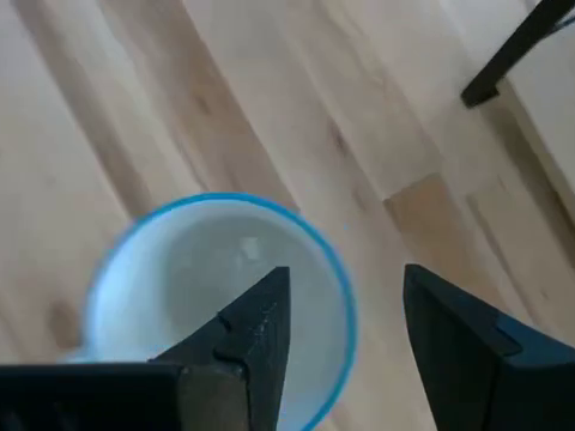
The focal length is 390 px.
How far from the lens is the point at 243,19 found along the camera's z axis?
230 mm

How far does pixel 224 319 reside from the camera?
7.3 centimetres

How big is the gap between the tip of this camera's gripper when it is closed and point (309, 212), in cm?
12.0

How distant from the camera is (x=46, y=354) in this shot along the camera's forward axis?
0.760 ft

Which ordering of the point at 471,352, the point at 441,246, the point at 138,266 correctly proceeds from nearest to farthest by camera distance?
the point at 471,352
the point at 138,266
the point at 441,246

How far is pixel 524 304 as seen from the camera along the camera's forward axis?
0.219 metres

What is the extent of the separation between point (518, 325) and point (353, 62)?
0.633 feet

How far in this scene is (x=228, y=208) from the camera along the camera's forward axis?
0.415ft

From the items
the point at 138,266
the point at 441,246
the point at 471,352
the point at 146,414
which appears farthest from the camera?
the point at 441,246

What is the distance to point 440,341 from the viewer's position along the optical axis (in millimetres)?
79

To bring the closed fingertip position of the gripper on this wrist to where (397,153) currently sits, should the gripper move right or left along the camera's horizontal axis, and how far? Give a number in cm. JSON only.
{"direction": "right", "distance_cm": 4.7}

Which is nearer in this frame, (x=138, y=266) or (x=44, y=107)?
(x=138, y=266)

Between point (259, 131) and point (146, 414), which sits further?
point (259, 131)

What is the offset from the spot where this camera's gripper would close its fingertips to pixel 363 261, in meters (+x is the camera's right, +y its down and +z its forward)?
(0.027, 0.008, 0.116)

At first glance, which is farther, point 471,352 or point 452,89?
point 452,89

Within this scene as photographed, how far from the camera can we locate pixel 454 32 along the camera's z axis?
224mm

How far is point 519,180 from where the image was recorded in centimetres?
22.0

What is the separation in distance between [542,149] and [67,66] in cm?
26.4

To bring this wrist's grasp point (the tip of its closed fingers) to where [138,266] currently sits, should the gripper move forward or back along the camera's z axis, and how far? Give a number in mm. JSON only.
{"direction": "forward", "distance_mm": 21}

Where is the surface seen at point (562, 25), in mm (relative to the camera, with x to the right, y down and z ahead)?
(132, -91, 177)

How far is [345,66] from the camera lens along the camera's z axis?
0.227 metres

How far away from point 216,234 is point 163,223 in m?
0.017

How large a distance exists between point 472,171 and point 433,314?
16.7cm

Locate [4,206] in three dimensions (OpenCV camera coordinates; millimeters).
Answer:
(-164, -5, 234)

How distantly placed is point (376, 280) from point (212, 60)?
16.1 cm

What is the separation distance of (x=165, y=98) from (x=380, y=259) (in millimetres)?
156

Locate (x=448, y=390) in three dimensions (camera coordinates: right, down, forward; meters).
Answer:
(0.033, 0.036, 0.076)
